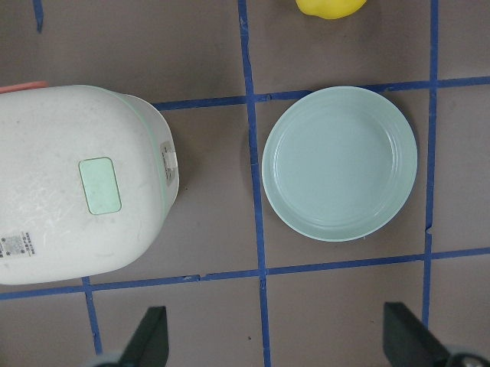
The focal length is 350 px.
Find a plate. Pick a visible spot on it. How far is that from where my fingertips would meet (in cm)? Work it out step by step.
Where the fingertips would meet: pixel (273, 314), depth ≈ 16.0 cm
Plate: pixel (339, 160), depth ≈ 46.5 cm
Ahead = object depth − fingertip depth = 46.5 − 16.0 = 30.5 cm
Right of the fingertips ≈ 10.7 cm
Down from the fingertips ≈ -8.8 cm
Straight-line distance = √(ahead² + right² + down²) = √(30.5² + 10.7² + (-8.8)²) = 33.5 cm
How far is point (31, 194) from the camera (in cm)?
27.7
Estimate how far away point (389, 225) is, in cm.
49.5
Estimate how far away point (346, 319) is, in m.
0.523
